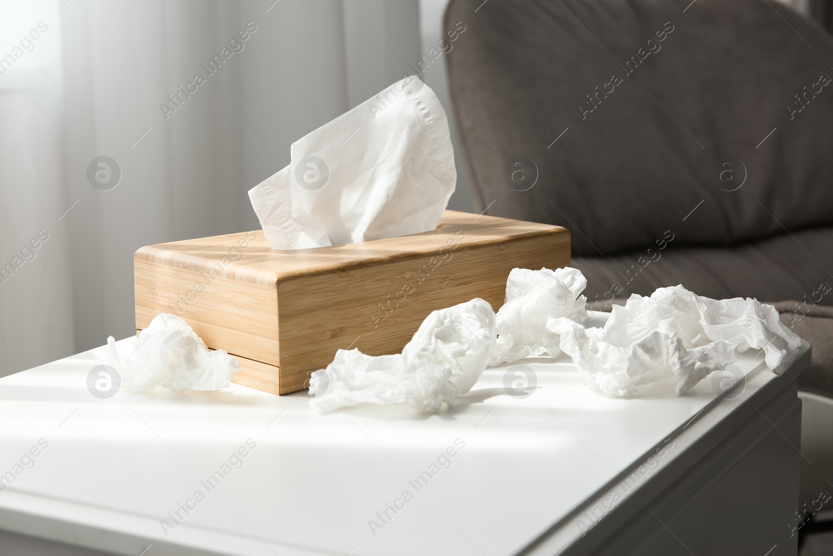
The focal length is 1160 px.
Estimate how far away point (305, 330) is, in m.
0.626
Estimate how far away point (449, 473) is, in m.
0.525
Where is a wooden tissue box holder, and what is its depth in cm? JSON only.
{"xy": [331, 291], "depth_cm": 63.4}
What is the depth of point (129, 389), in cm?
62.6
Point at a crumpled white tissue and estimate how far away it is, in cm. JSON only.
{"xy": [674, 341], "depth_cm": 60.3}
